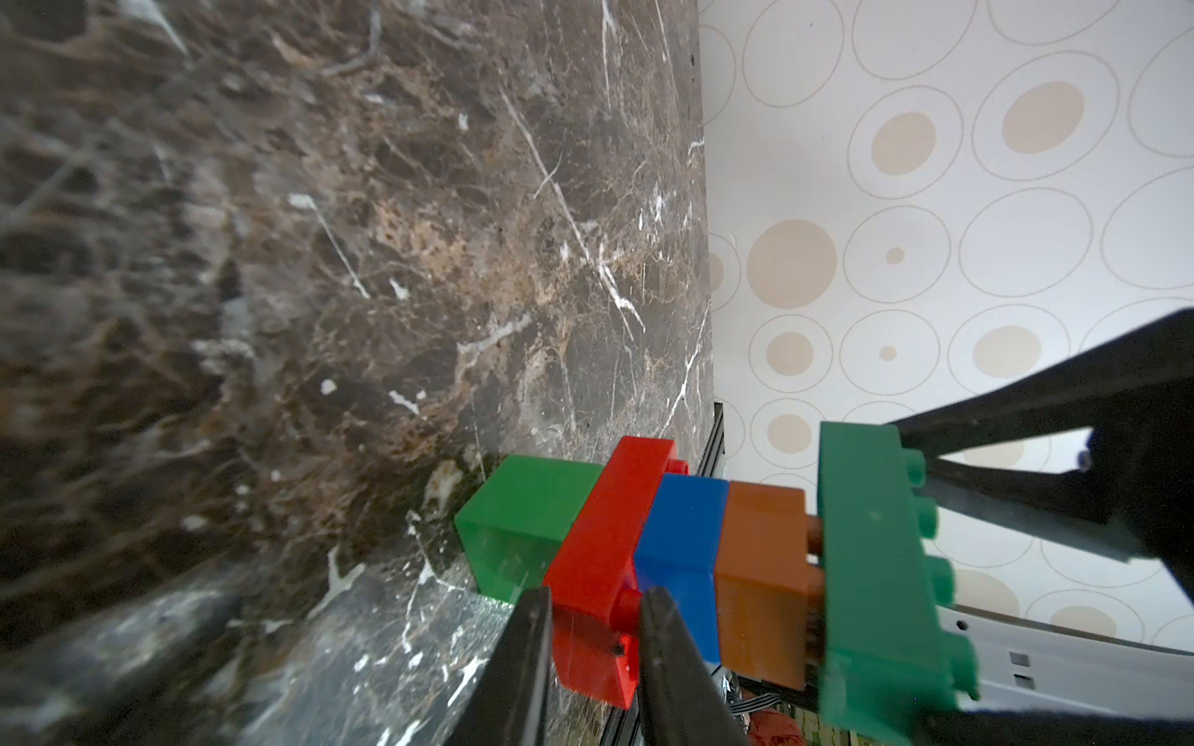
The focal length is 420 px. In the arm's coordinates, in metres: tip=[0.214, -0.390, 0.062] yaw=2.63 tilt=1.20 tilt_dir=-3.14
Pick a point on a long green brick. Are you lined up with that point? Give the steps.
Long green brick: pixel (897, 664)
Where the gripper would land if it went straight down: (592, 609)
Offset right in the image ≈ 0.005 m
Offset up in the image ≈ 0.001 m
Image right, in the arm's axes = (cos(yaw), sin(yaw)) = (cos(2.63), sin(2.63)) = (-0.872, 0.490)
Image up, in the arm's axes = (-sin(yaw), cos(yaw)) = (-0.490, -0.872)
Move = offset right · image right + offset up · image up = 0.005 · (-0.872, 0.490) + 0.001 · (-0.490, -0.872) = (-0.005, 0.002) m
Target = tip + move = (0.214, -0.390) + (-0.005, 0.002) = (0.209, -0.388) m
Distance to move = √((-0.005)² + 0.002²) = 0.005 m
Lined up (within 0.02 m)? 0.005 < 0.02, so yes
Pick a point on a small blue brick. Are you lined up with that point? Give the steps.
Small blue brick: pixel (681, 532)
Where the gripper would land if it went straight down: (592, 609)
Offset right in the image ≈ 0.020 m
Offset up in the image ≈ 0.012 m
Image right, in the arm's axes = (cos(yaw), sin(yaw)) = (cos(2.63), sin(2.63)) = (-0.872, 0.490)
Image up, in the arm's axes = (-sin(yaw), cos(yaw)) = (-0.490, -0.872)
Move = offset right · image right + offset up · image up = 0.020 · (-0.872, 0.490) + 0.012 · (-0.490, -0.872) = (-0.023, -0.001) m
Target = tip + move = (0.214, -0.390) + (-0.023, -0.001) = (0.191, -0.391) m
Distance to move = √((-0.023)² + (-0.001)²) = 0.023 m
Lined up (within 0.02 m)? 0.023 ≥ 0.02, so no
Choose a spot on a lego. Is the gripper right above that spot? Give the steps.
Lego: pixel (516, 519)
Where the gripper would land if it went straight down: (592, 609)
Offset right in the image ≈ 0.017 m, ignoring height (the point only appears left of the landing spot because of the viewpoint)
Offset up in the image ≈ 0.011 m
Image right, in the arm's axes = (cos(yaw), sin(yaw)) = (cos(2.63), sin(2.63)) = (-0.872, 0.490)
Image up, in the arm's axes = (-sin(yaw), cos(yaw)) = (-0.490, -0.872)
Move = offset right · image right + offset up · image up = 0.017 · (-0.872, 0.490) + 0.011 · (-0.490, -0.872) = (-0.020, -0.001) m
Target = tip + move = (0.214, -0.390) + (-0.020, -0.001) = (0.194, -0.391) m
Distance to move = √((-0.020)² + (-0.001)²) = 0.02002 m
Lined up (within 0.02 m)? 0.02002 ≥ 0.02, so no
